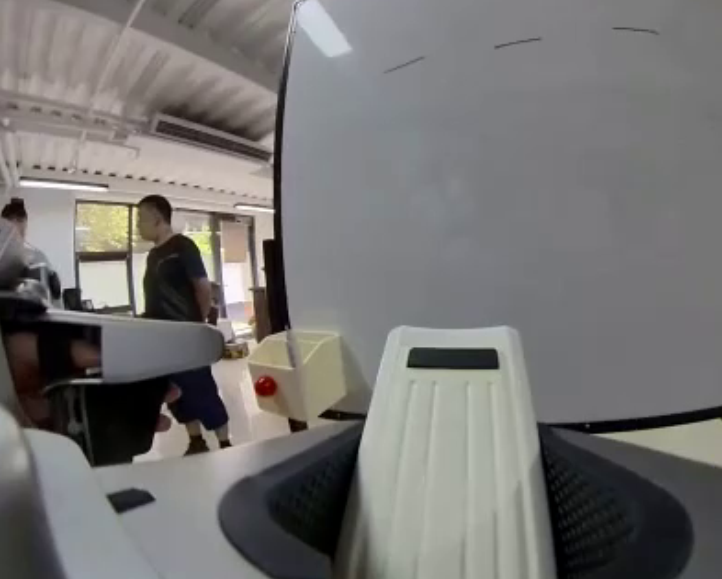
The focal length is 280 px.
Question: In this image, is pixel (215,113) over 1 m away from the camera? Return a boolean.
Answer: True

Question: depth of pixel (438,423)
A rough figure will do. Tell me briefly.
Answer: The z-distance from the camera to pixel (438,423) is 0.09 m.

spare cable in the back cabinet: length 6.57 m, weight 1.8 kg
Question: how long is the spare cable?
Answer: The spare cable is 6.57 m long.

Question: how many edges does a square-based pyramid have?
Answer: A square-based pyramid has 8 edges.

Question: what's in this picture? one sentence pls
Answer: A wide-angle view of a whiteboard with a few short black marks, a cream holder with a red round part, pale gripper hardware in front, and people standing in a bright room on the left.

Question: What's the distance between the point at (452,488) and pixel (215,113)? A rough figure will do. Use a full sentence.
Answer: The Euclidean distance from the point at (452,488) to pixel (215,113) measures 3.83 m.

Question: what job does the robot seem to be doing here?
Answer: Probably wiping or writing on the whiteboard.

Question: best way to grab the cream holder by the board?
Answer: Grip a side wall gently, keep it upright.

